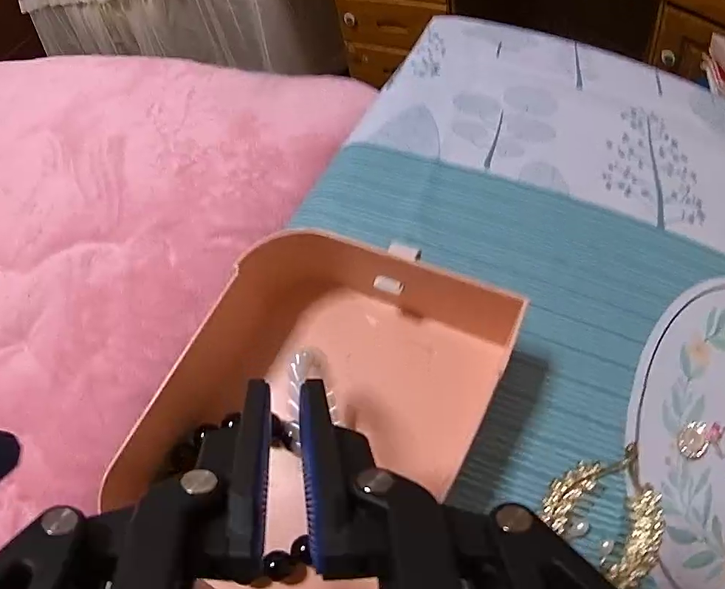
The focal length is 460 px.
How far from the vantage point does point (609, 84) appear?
325 millimetres

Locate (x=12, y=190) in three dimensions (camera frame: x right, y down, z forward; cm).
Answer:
(-57.5, -17.2, 57.3)

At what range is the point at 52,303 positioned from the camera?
0.439m

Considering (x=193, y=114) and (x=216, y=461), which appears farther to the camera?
(x=193, y=114)

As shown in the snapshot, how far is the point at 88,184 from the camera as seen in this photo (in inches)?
21.17

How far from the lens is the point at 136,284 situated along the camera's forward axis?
44.1 centimetres

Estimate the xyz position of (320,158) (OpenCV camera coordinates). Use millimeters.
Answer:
(-46, -156, 503)

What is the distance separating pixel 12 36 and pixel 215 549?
3336mm

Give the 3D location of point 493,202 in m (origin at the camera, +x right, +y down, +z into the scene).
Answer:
(0.084, -0.057, 0.275)

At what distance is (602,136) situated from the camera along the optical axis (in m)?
0.295

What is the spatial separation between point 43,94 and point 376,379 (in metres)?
0.981

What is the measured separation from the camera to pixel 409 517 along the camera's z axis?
72 millimetres

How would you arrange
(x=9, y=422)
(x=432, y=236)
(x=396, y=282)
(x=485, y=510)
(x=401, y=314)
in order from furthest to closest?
(x=9, y=422)
(x=432, y=236)
(x=401, y=314)
(x=396, y=282)
(x=485, y=510)

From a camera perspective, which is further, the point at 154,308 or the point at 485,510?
the point at 154,308

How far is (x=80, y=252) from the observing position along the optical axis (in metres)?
0.475

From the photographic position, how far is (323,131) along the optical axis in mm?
520

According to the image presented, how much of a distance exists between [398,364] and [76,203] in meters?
0.527

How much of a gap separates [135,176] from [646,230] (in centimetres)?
56.9

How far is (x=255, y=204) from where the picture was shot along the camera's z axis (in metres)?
0.475

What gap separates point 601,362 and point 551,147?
160 millimetres

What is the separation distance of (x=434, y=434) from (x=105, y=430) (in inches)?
12.56

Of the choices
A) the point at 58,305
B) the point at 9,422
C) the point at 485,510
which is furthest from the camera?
the point at 58,305
